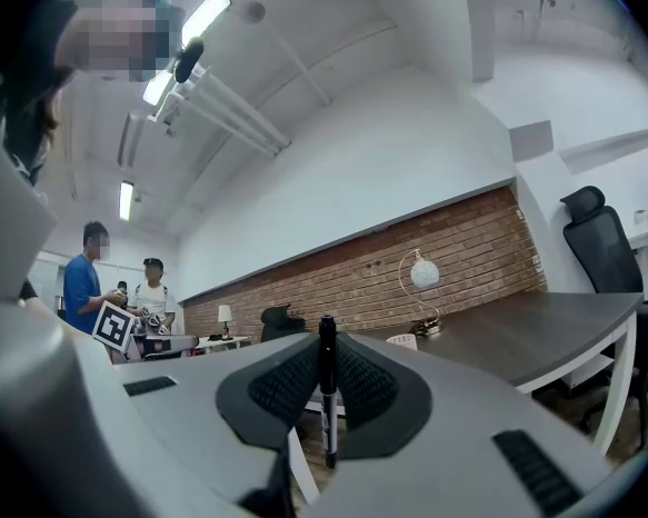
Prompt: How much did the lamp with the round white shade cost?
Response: The photo doesn't show the lamp's price, so I can't tell.

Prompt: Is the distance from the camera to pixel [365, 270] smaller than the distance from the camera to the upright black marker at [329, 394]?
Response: no

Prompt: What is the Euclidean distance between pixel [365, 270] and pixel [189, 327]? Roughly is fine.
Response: roughly 3.9m

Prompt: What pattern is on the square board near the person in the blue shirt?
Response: It has a black-and-white blocky pattern, like a square printed code.

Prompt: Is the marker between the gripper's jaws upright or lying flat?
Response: The marker is upright.

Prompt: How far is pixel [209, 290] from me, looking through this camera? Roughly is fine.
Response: roughly 2.3m

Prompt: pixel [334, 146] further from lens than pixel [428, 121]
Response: yes

